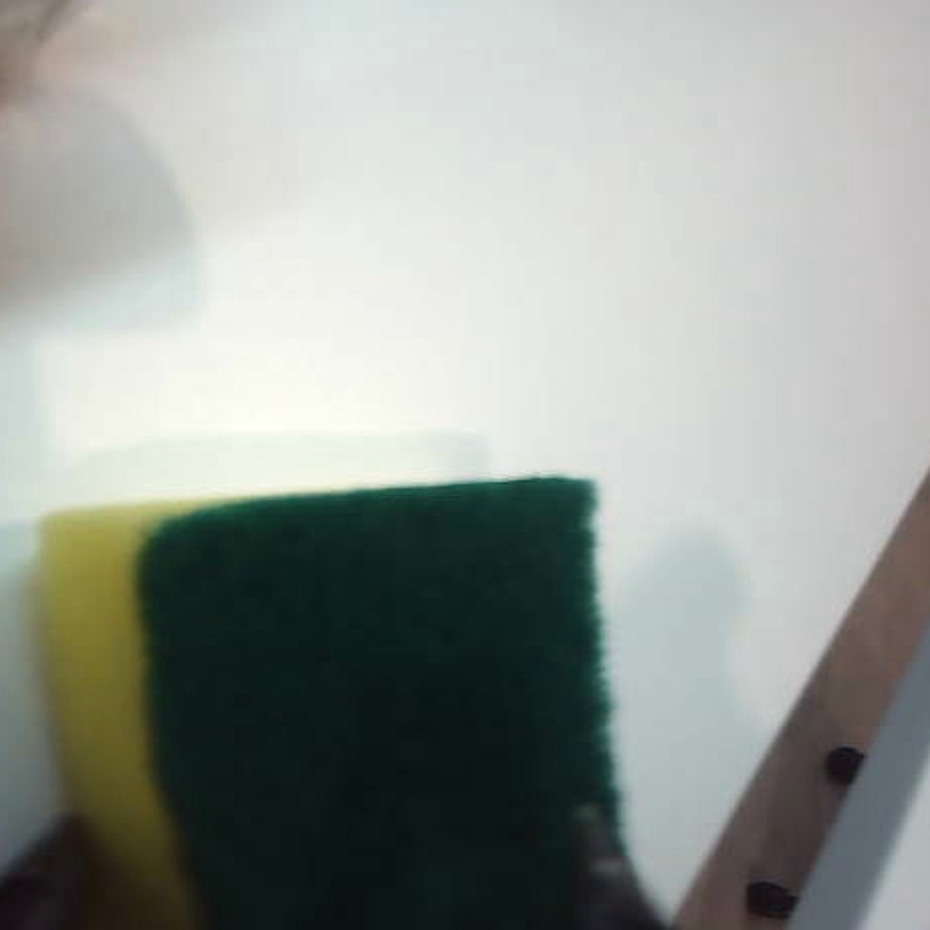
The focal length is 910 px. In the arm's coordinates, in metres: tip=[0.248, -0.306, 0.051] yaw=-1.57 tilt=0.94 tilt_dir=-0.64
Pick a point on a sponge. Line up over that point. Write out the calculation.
Sponge: pixel (376, 674)
Spot straight below the gripper: (304, 847)
Offset right in the picture ≈ 0.007 m
Offset up in the picture ≈ 0.018 m
Picture right, in the arm's axes = (cos(yaw), sin(yaw)) = (cos(-1.57), sin(-1.57)) = (0.001, -1.000)
Picture up, in the arm's axes = (-sin(yaw), cos(yaw)) = (1.000, 0.001)
Move = offset right * picture right + offset up * picture up = 0.007 * (0.001, -1.000) + 0.018 * (1.000, 0.001) = (0.018, -0.007) m
New position = tip + move = (0.248, -0.306) + (0.018, -0.007) = (0.266, -0.313) m
Distance to move = sqrt(0.018^2 + (-0.007)^2) = 0.019 m
Lined up to begin with (within 0.02 m)? 0.019 < 0.02, so yes
